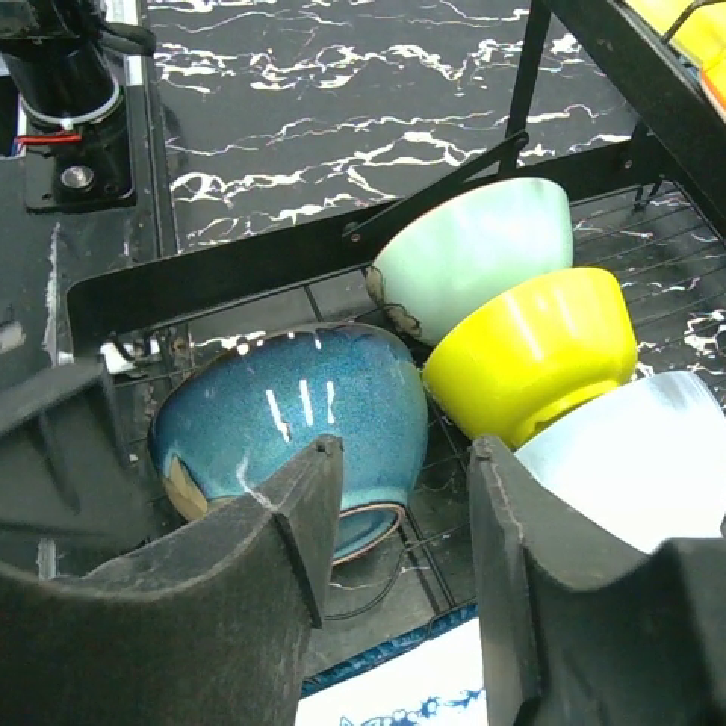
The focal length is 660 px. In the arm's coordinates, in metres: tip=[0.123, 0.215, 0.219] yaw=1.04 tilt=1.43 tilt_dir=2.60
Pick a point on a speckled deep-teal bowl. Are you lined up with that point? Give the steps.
Speckled deep-teal bowl: pixel (309, 381)
Going straight down, the gripper lands at: (385, 626)
Gap right in the picture ≈ -0.033 m
Gap up in the picture ≈ 0.063 m
Picture right, in the arm's axes = (cos(yaw), sin(yaw)) = (cos(1.04), sin(1.04)) = (0.506, 0.862)
Picture up, in the arm's axes = (-sin(yaw), cos(yaw)) = (-0.862, 0.506)
Move = gap right × picture right + gap up × picture up = -0.033 × (0.506, 0.862) + 0.063 × (-0.862, 0.506) = (-0.071, 0.003) m
Target = tip + move = (0.123, 0.215) + (-0.071, 0.003) = (0.052, 0.218) m
Length of the move = √((-0.071)² + 0.003²) = 0.071 m
Lined up (within 0.02 m)? 0.071 ≥ 0.02, so no
